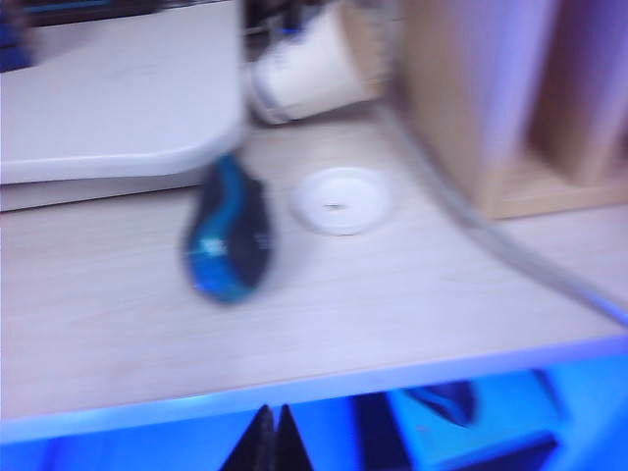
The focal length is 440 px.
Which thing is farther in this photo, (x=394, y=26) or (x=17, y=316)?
(x=394, y=26)

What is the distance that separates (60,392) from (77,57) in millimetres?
297

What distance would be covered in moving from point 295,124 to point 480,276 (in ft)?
0.711

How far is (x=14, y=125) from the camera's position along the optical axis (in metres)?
0.320

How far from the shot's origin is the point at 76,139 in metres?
0.298

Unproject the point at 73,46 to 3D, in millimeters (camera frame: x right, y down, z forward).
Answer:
(-227, -173, 413)

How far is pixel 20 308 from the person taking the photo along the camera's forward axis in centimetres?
27.6

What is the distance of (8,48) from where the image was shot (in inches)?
14.78

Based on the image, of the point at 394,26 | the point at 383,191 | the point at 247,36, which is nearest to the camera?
the point at 383,191

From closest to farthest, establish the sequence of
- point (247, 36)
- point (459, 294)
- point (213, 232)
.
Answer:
1. point (213, 232)
2. point (459, 294)
3. point (247, 36)

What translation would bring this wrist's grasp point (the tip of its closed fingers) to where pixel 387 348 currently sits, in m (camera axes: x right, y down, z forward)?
(0.044, 0.023, 0.137)

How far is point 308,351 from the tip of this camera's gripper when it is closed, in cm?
14.3

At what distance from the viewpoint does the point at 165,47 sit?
39.2cm

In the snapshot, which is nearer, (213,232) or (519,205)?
(213,232)

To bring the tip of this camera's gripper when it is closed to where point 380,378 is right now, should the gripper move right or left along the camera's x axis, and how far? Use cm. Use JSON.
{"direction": "right", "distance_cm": 4.0}

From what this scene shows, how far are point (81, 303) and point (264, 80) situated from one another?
0.210 meters

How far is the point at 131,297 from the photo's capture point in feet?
0.898

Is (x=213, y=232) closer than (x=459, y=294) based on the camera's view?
Yes

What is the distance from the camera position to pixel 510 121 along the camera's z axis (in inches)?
9.01

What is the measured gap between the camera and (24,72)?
0.384 m

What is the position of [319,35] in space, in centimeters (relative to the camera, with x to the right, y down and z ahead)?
(0.0, -14.4, 32.5)

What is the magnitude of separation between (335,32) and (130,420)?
27.7cm

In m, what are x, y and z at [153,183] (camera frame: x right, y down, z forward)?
(-0.121, -0.036, 0.326)

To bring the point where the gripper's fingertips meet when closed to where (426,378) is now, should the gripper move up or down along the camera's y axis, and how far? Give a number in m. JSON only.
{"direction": "down", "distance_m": 0.037}

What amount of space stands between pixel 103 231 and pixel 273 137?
15.4cm

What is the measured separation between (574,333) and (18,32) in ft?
1.514

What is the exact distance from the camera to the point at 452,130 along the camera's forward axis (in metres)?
0.293
